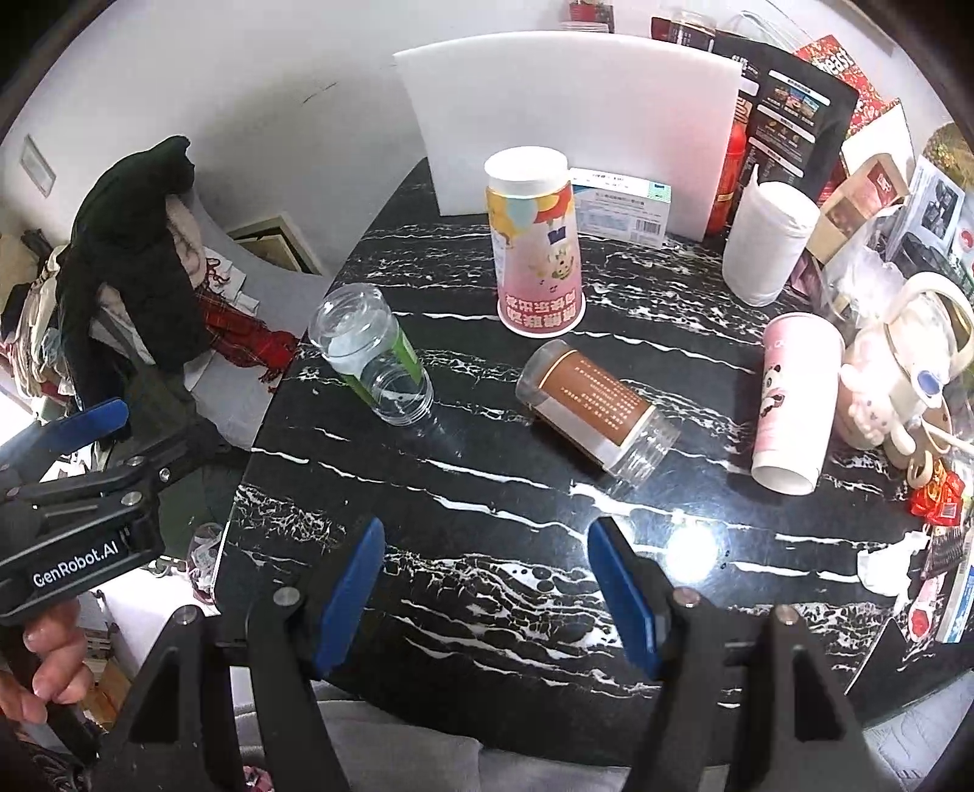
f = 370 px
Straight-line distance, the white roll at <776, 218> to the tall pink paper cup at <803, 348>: 0.128 m.
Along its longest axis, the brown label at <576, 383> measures 0.074 m.
